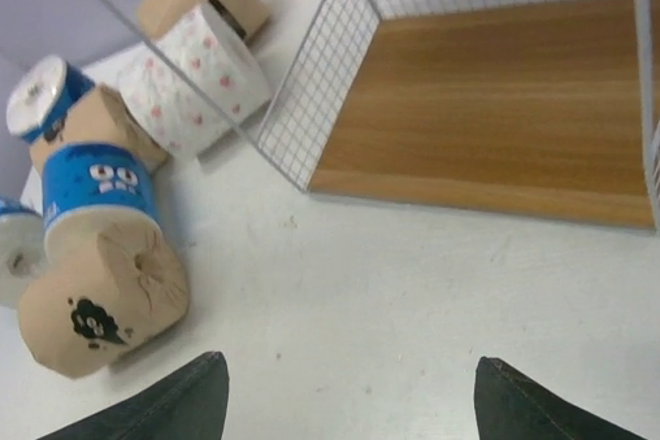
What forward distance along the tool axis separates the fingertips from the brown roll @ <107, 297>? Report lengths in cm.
22.0 cm

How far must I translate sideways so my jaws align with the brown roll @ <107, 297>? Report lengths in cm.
left by 20.9 cm

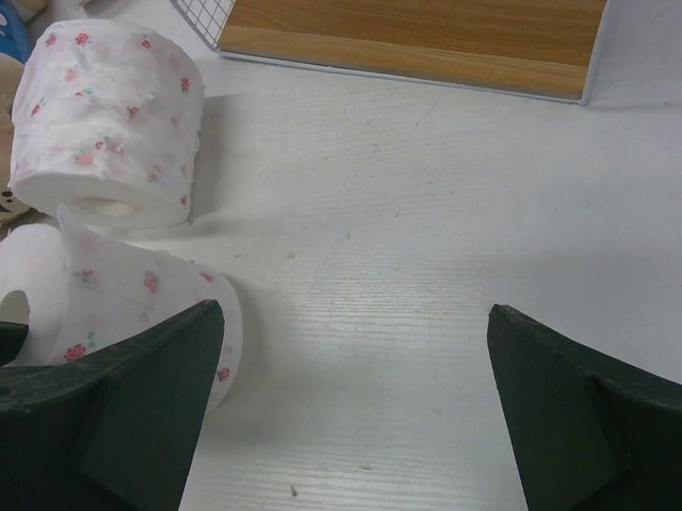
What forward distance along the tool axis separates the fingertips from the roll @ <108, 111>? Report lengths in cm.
17.3 cm

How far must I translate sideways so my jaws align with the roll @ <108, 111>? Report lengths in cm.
left by 15.7 cm

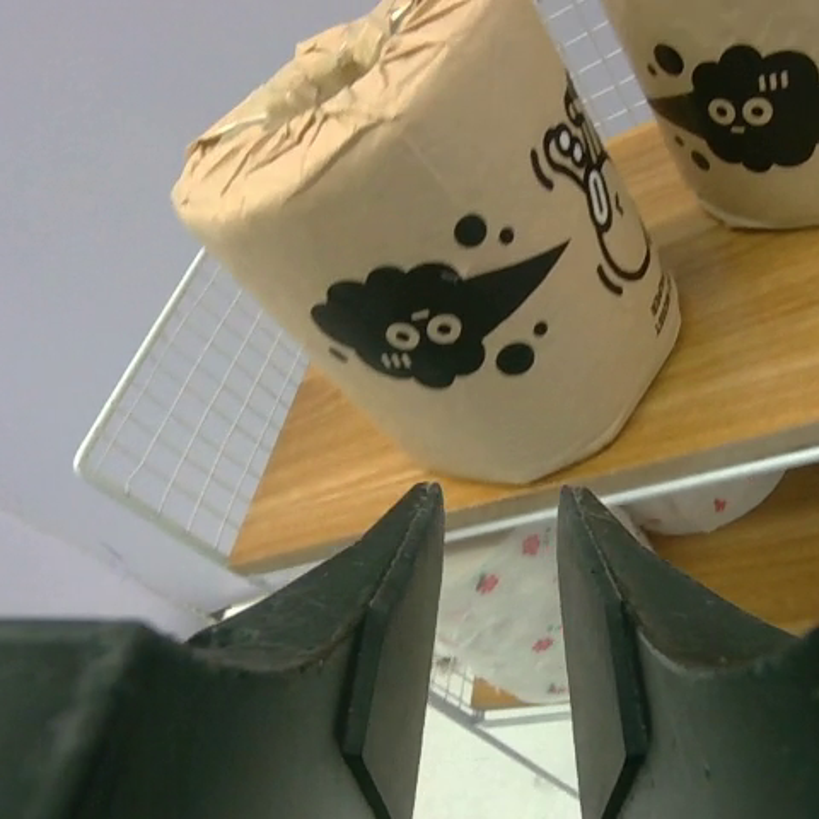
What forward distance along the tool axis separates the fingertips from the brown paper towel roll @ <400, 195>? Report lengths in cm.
4.9 cm

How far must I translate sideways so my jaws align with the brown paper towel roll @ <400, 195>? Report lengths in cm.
left by 2.0 cm

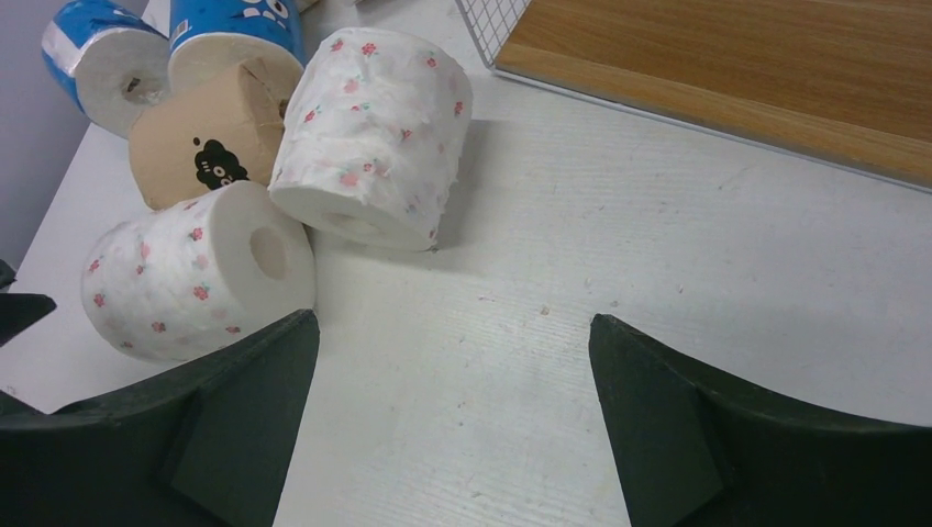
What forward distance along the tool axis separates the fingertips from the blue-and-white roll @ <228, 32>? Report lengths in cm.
28.5 cm

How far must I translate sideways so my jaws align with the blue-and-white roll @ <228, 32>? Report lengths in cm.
left by 17.5 cm

